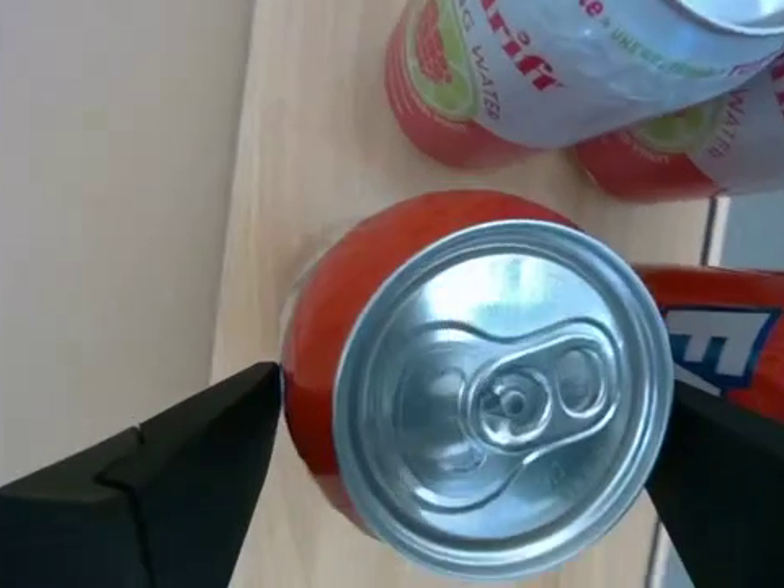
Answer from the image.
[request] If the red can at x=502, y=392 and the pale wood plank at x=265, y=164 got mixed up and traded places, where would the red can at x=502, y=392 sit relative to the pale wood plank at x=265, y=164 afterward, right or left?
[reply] left
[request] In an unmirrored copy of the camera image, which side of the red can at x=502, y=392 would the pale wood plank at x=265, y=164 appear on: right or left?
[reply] left
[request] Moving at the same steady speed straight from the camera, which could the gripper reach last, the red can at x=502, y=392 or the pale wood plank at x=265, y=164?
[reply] the pale wood plank
